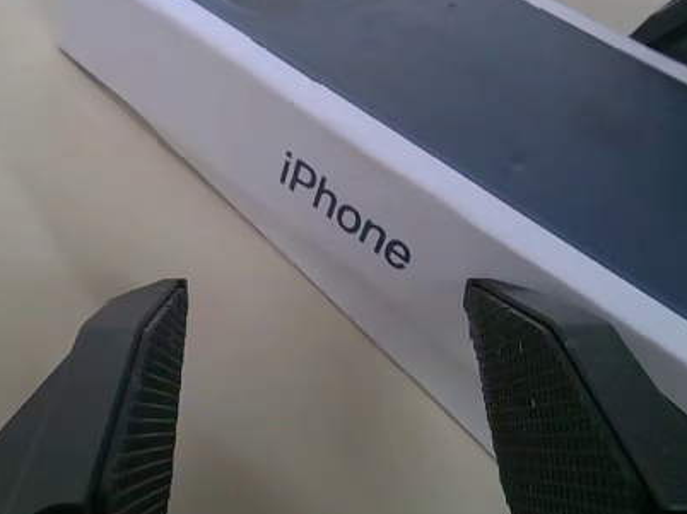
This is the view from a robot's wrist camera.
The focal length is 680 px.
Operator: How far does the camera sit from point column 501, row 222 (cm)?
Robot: 10.7
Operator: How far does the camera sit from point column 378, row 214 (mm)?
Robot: 118
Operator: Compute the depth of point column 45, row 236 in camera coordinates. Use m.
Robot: 0.122
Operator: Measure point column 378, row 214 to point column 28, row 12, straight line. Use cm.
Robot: 10.7
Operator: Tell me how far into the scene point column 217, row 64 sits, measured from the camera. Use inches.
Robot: 5.0
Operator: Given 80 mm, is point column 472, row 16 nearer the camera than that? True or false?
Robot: False.
